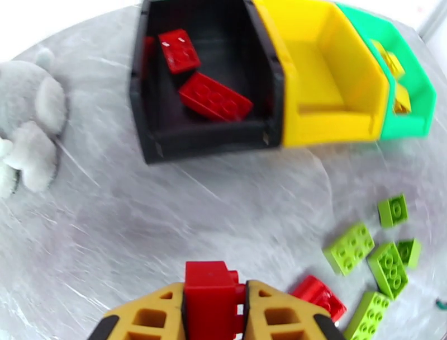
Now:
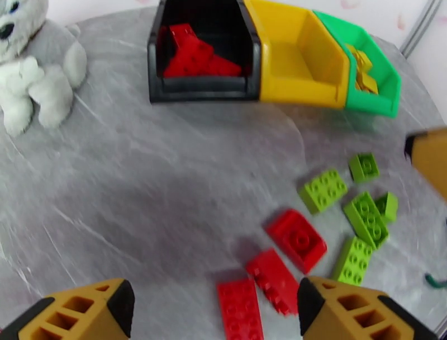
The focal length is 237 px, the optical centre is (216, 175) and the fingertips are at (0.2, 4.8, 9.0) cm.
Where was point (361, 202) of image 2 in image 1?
[386, 255]
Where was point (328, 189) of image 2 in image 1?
[355, 250]
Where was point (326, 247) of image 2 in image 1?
[346, 309]
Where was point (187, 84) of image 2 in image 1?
[189, 137]
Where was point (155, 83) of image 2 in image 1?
[147, 141]
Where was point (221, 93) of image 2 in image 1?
[234, 145]
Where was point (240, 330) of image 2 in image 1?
out of view
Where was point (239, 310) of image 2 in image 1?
out of view
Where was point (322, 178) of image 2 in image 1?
[350, 239]
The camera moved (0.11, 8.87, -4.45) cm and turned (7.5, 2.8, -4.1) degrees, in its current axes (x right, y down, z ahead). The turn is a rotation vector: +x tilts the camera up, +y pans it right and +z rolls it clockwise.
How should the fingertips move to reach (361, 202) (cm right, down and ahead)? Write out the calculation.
In image 1: (386, 255)
Lens distortion: too large to triangulate
Depth ≈ 22.3 cm
Right of the camera ≈ 16.1 cm
Down from the camera ≈ 3.0 cm
From the fingertips = (right, down, depth) - fingertips = (16.1, 3.0, 22.3) - (0.2, 4.8, 9.0) = (15.9, -1.8, 13.3) cm
Between the fingers? no
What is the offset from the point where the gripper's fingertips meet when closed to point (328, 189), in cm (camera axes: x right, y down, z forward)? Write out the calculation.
In image 1: (355, 250)
Lens distortion: too large to triangulate
Depth ≈ 22.4 cm
Right of the camera ≈ 11.6 cm
Down from the camera ≈ 1.5 cm
From the fingertips = (right, down, depth) - fingertips = (11.6, 1.5, 22.4) - (0.2, 4.8, 9.0) = (11.4, -3.3, 13.4) cm
Between the fingers? no
